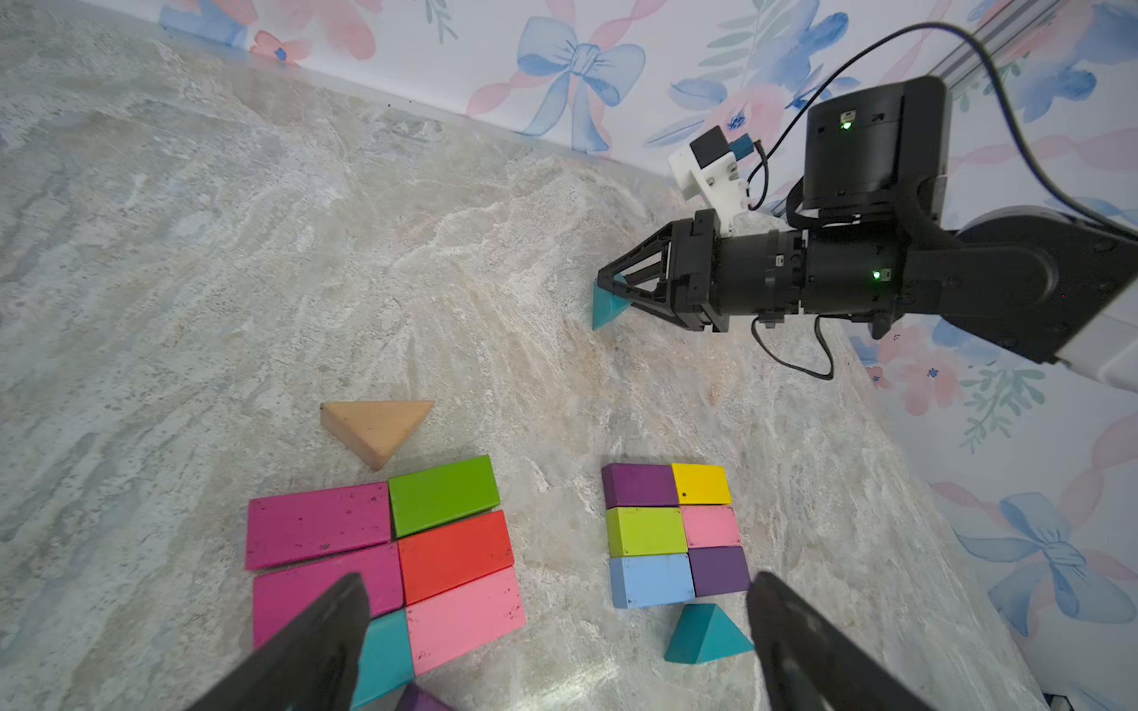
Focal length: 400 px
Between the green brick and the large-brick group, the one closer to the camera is the large-brick group.
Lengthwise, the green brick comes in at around 59 millimetres.
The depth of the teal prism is 358 millimetres.
